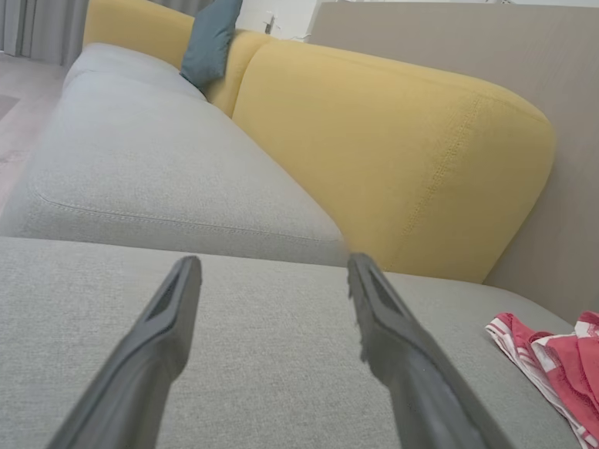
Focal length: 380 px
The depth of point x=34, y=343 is 22 centimetres.
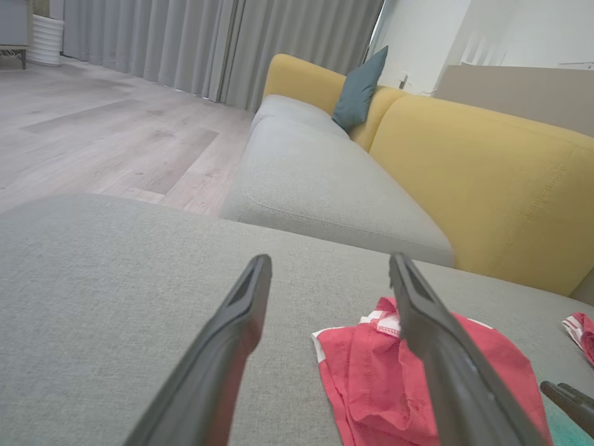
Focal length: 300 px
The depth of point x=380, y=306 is 27 centimetres.
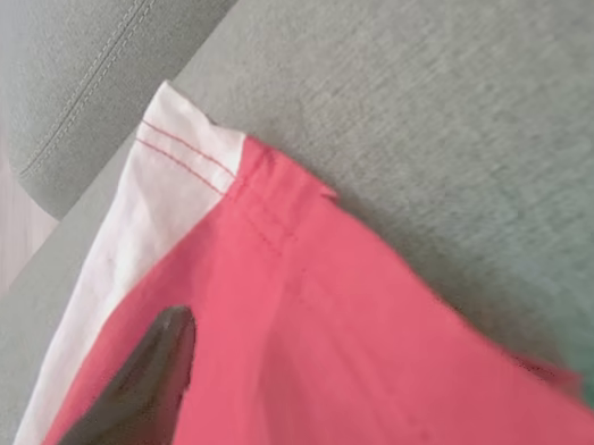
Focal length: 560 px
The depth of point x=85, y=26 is 37 centimetres.
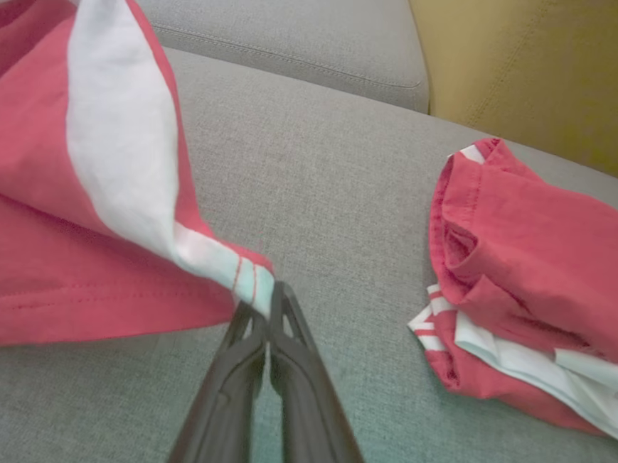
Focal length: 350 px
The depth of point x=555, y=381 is 15 centimetres.
